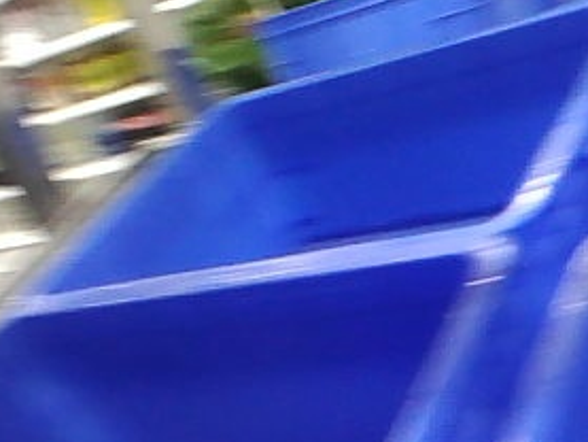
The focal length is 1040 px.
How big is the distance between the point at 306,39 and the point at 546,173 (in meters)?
1.273

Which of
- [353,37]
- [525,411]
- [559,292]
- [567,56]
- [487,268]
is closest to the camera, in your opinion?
[525,411]

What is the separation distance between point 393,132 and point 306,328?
0.344 m

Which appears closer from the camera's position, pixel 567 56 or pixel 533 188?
pixel 533 188

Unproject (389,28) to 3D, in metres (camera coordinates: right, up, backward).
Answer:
(0.155, 0.311, -1.694)

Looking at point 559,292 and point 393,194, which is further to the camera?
point 393,194

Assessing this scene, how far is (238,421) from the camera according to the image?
706 millimetres

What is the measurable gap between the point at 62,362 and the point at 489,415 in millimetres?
390

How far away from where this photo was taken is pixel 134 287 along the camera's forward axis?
0.694 metres

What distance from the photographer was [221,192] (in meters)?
0.977

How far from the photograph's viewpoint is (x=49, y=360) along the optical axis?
76.5 cm

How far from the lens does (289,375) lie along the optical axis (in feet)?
2.136

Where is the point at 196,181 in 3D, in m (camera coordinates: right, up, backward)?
(-0.088, 0.036, -0.955)

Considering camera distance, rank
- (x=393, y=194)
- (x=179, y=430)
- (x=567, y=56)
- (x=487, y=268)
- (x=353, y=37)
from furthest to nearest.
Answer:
1. (x=353, y=37)
2. (x=393, y=194)
3. (x=567, y=56)
4. (x=179, y=430)
5. (x=487, y=268)

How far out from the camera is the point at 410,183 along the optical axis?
94.4 centimetres

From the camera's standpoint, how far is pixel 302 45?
181.5cm

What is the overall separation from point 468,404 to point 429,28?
1272mm

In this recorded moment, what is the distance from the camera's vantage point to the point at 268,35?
1846 mm

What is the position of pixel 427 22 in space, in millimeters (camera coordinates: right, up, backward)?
(212, 314, -1652)

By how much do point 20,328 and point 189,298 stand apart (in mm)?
171

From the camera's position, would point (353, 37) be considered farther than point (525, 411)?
Yes

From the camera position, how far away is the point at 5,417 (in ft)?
2.488

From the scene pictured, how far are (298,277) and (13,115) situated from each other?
37.30 inches
